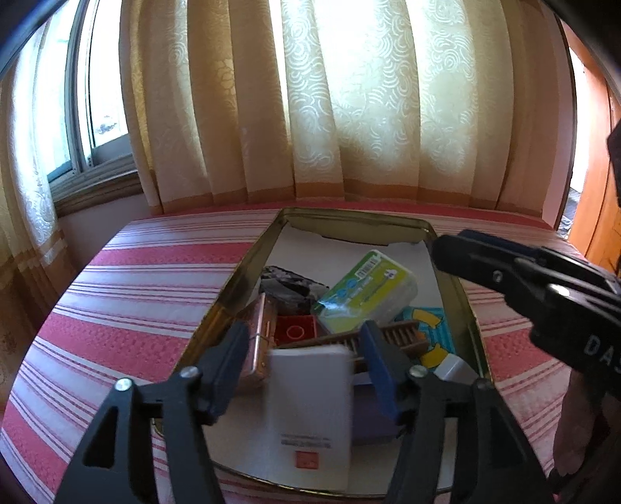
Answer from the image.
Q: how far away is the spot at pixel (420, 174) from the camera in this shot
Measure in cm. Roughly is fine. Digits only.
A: 43
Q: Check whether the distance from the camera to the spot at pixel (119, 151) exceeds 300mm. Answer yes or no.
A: Yes.
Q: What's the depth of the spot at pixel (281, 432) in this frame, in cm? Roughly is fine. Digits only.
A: 9
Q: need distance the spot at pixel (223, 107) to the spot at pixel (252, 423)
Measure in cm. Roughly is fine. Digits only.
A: 43
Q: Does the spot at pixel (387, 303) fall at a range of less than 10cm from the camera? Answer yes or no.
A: No.
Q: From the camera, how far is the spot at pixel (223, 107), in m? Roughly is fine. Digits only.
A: 0.32
